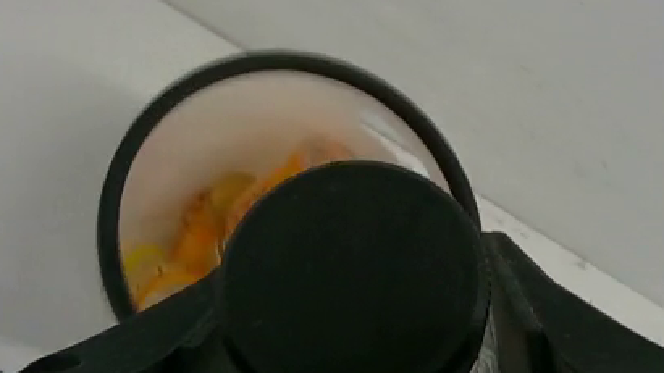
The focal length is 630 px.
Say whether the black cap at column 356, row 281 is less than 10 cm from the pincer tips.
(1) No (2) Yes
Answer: (2)
